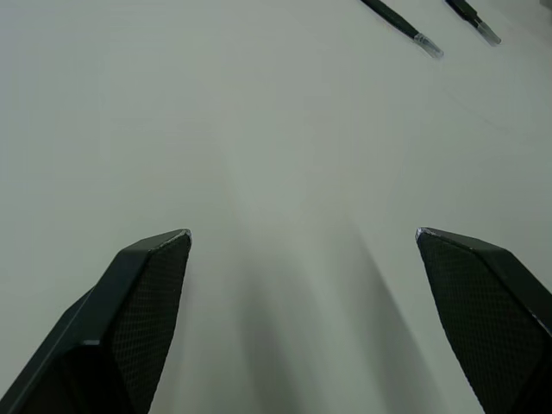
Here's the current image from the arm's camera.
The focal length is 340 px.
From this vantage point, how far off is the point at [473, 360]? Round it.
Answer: roughly 7 centimetres
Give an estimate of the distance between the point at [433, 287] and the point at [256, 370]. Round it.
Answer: roughly 6 centimetres
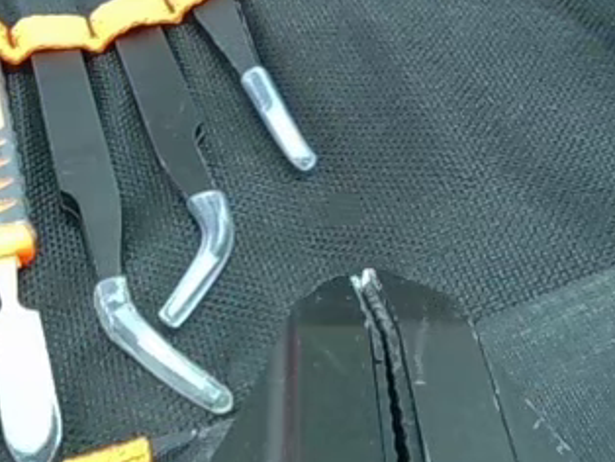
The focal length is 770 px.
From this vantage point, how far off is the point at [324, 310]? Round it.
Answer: roughly 8 centimetres
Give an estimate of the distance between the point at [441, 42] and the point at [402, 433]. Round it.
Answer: roughly 8 centimetres
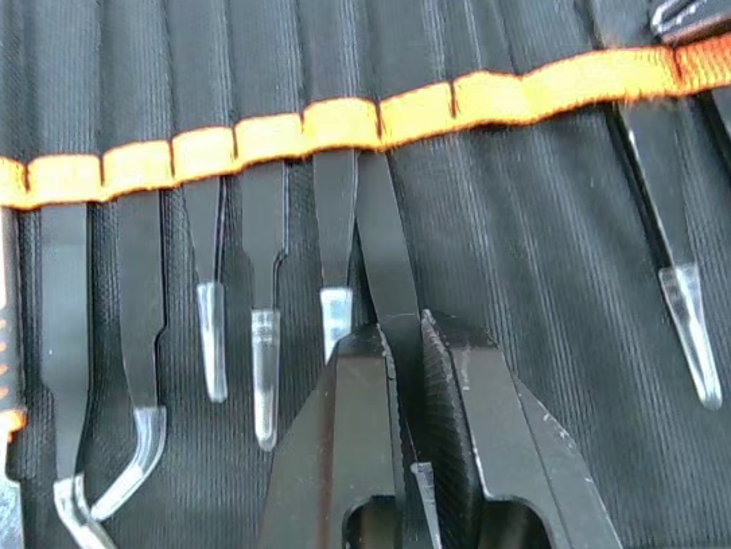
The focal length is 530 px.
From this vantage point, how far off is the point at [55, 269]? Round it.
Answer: roughly 11 centimetres
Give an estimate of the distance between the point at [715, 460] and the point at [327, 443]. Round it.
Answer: roughly 7 centimetres
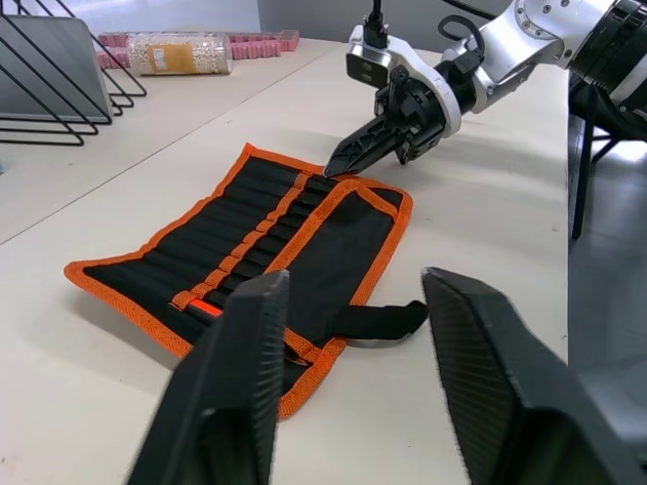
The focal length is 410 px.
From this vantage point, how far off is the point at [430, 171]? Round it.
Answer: roughly 37 centimetres
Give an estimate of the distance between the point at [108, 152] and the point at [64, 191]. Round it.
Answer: roughly 8 centimetres
